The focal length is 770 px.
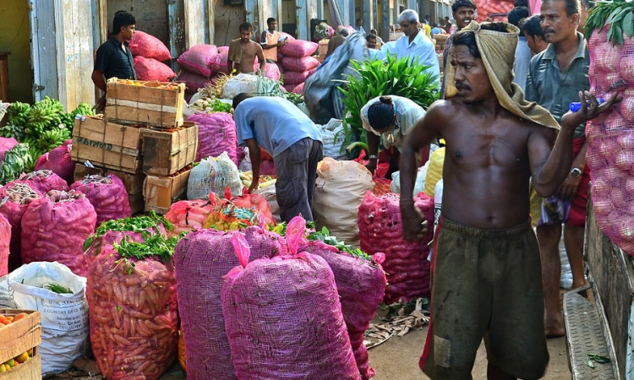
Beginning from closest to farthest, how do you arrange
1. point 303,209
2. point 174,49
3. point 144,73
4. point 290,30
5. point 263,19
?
point 303,209 < point 144,73 < point 174,49 < point 263,19 < point 290,30

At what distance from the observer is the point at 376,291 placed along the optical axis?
384 centimetres

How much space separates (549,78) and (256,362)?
101 inches

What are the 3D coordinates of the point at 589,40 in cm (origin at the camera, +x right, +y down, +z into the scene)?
(102, -56, 287)

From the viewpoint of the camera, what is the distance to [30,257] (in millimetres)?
5004

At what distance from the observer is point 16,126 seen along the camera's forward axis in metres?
7.90

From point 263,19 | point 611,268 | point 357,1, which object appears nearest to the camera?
point 611,268

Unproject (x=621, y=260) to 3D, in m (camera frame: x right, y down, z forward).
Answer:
(1.08, 0.25, 2.71)

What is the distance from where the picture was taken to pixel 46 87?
29.2ft

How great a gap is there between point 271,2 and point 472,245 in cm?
1506

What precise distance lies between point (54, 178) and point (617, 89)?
14.7 feet

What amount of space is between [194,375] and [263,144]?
273 cm

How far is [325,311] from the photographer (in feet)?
10.6

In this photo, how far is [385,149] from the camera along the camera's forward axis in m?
6.72

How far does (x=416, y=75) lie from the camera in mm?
7402

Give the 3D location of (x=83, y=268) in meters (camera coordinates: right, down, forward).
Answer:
(-1.55, 0.52, 5.10)

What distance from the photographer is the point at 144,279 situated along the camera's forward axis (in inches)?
152

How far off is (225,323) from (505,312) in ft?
3.94

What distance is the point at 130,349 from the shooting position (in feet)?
13.0

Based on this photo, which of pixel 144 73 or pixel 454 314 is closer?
pixel 454 314

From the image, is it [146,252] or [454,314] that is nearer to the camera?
[454,314]

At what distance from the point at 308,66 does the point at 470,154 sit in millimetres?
12250

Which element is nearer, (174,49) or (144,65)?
(144,65)
